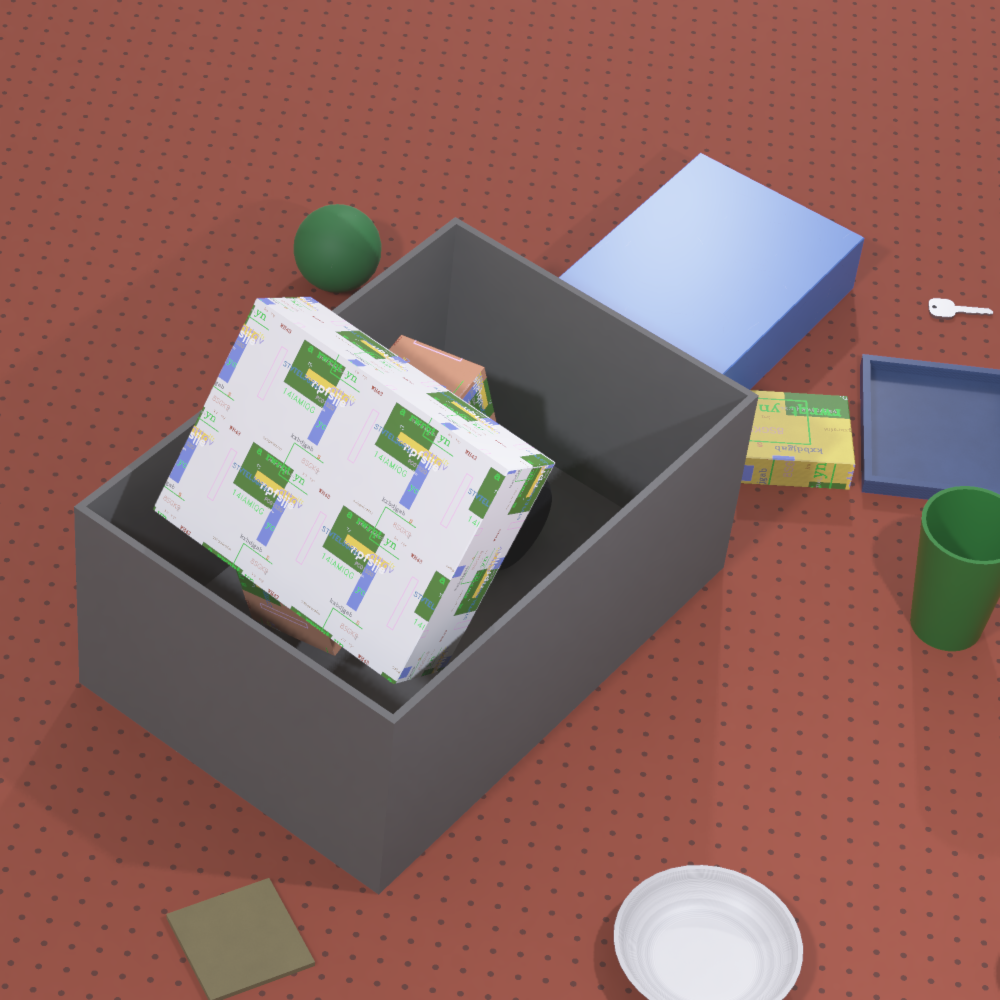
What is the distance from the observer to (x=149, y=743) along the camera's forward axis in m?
1.944

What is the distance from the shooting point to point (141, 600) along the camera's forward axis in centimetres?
186.3

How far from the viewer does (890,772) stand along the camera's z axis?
1980 millimetres

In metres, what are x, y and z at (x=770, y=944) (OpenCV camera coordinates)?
(0.170, 0.279, 1.864)

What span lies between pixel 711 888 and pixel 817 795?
0.391ft

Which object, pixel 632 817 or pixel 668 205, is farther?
pixel 668 205

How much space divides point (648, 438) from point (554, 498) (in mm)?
99

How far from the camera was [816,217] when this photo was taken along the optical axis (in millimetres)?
2286

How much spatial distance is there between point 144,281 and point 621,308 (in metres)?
0.365

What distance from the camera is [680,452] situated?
6.723 feet

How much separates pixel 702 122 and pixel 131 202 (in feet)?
1.567

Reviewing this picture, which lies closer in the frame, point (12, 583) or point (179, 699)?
point (179, 699)

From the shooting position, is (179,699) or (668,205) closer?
(179,699)

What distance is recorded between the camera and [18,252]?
226.2cm

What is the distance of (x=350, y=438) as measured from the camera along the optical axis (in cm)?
180.0

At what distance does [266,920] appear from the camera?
72.82 inches

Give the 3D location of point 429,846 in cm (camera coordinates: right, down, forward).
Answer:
(-4.5, 22.2, 190.5)
